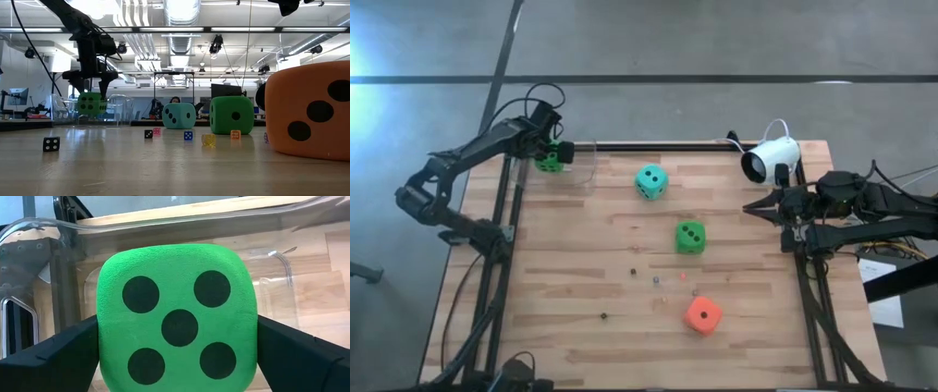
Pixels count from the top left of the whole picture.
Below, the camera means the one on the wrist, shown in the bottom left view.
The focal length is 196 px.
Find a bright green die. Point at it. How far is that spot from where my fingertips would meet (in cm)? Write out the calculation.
Where the fingertips would meet: pixel (177, 319), depth ≈ 11.0 cm
Bright green die: pixel (176, 317), depth ≈ 8.6 cm
Ahead = object depth - fingertip depth = 8.6 - 11.0 = -2.4 cm
Right of the fingertips ≈ -0.2 cm
Down from the fingertips ≈ -0.5 cm
Straight-line distance = √(ahead² + right² + down²) = √((-2.4)² + (-0.2)² + (-0.5)²) = 2.5 cm
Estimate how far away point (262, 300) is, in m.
0.208
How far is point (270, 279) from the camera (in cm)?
20.9
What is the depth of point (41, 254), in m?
0.197
